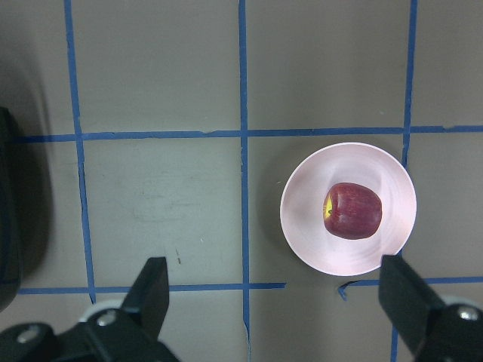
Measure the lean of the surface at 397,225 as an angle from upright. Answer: 50°
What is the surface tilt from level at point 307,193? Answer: 8°
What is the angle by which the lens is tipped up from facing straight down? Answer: 9°
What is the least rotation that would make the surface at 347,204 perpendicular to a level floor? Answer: 62°
